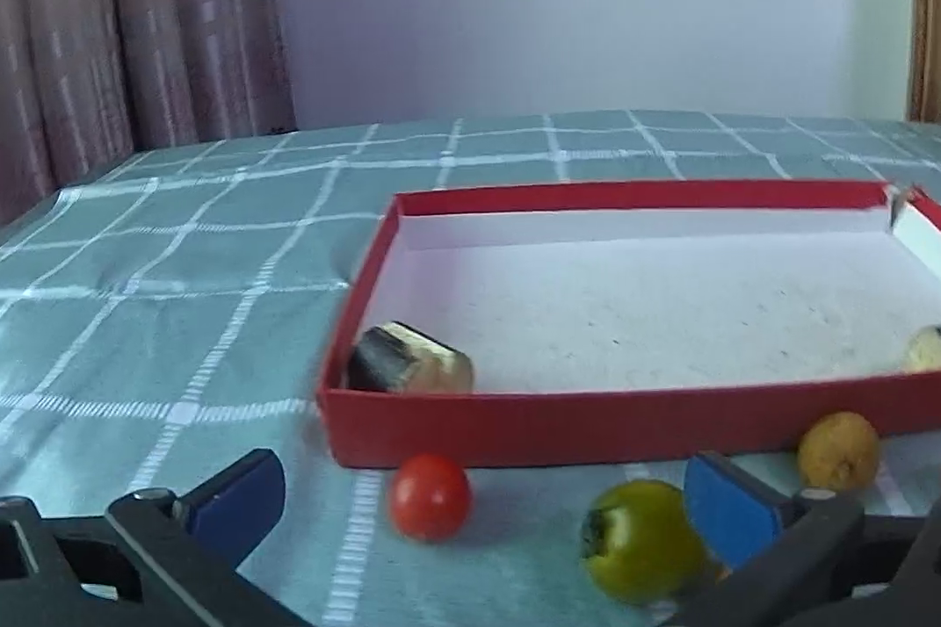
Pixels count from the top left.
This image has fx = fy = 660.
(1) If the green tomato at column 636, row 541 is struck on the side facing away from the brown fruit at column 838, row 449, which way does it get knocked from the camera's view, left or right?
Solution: right
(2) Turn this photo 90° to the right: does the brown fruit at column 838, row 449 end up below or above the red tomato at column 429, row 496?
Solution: below
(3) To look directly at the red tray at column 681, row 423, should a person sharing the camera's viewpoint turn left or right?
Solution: right
